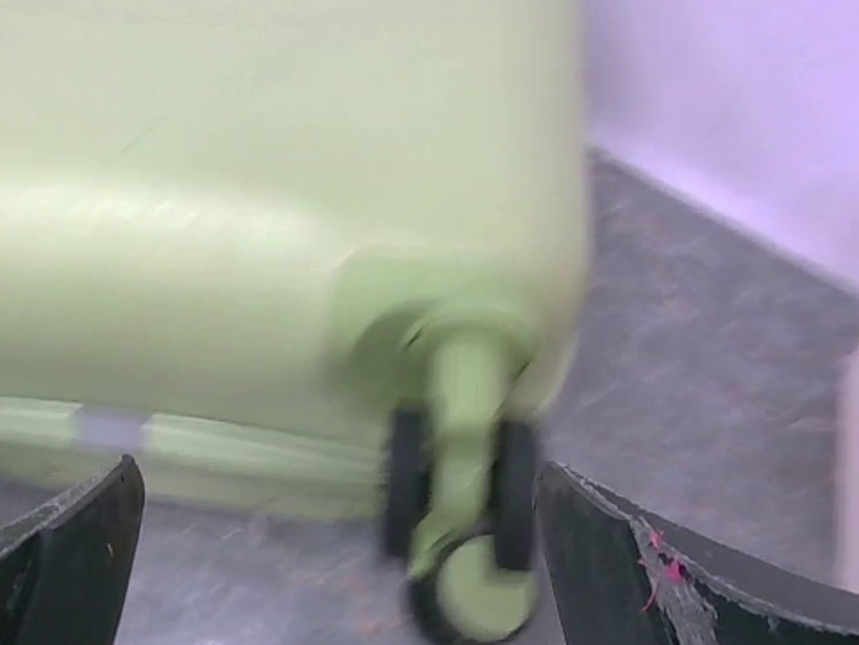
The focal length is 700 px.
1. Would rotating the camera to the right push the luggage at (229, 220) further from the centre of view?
Yes
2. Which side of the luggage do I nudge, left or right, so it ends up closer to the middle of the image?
Left
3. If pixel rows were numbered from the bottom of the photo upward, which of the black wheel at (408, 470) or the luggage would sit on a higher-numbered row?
The luggage
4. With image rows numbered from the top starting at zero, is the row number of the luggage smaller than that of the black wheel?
Yes
